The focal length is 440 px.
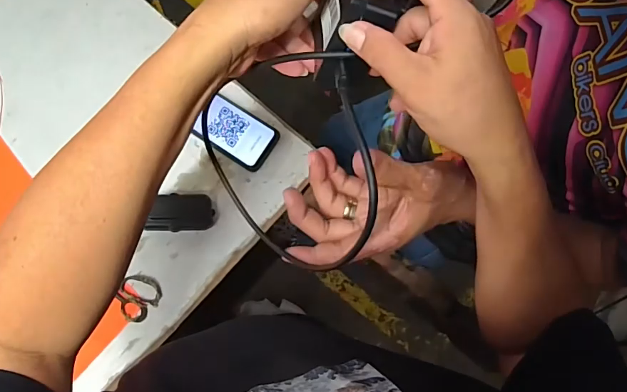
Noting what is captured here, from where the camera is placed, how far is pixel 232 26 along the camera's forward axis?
235 mm

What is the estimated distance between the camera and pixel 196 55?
231mm

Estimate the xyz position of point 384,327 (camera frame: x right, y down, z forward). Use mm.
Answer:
(241, 457, 1459)

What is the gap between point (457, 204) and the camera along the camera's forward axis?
0.344 m

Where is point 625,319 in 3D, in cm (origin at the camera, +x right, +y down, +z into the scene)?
(121.8, 54.5, 137.4)

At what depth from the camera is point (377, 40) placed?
0.804 ft

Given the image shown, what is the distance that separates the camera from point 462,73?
0.727ft

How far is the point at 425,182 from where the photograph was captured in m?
0.316

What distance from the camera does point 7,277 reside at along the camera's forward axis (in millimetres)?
197

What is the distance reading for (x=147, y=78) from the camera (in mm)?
231

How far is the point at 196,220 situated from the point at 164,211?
0.151 ft

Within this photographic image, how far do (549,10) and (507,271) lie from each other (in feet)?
0.735

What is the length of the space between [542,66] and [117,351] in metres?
0.594

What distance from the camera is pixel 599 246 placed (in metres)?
0.393

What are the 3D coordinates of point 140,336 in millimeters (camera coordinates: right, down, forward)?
(-229, 197, 544)
